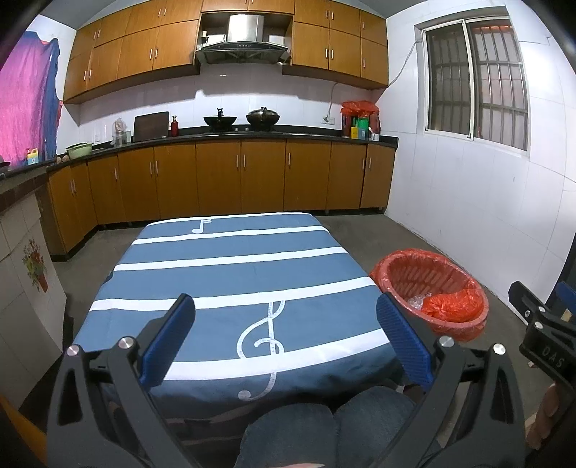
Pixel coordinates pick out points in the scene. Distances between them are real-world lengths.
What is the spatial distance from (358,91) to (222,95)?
1.558 m

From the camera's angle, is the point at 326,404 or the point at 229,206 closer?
the point at 326,404

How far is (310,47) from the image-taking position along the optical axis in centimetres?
151.4

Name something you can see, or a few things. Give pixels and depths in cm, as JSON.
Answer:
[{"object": "tablecloth", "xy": [234, 288], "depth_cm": 36.7}]

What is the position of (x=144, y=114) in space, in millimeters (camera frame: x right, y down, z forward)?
(-1491, -1263, 1690)

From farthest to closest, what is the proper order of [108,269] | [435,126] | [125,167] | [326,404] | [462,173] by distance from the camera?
[435,126] > [125,167] > [462,173] > [108,269] > [326,404]

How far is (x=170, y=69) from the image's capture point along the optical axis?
4.445 ft

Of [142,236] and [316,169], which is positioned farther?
[316,169]

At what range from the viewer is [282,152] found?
175.4cm

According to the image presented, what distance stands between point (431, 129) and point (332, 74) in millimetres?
1124

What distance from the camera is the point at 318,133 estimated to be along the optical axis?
7.387ft

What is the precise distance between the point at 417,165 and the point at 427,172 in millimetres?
155

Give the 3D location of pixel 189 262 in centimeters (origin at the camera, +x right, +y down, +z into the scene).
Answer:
(-20.5, 5.8, 43.1)

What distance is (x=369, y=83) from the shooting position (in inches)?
74.32

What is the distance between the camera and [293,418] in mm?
217

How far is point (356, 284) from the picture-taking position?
39.1 cm

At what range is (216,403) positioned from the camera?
20.2cm

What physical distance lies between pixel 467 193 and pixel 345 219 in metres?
1.169
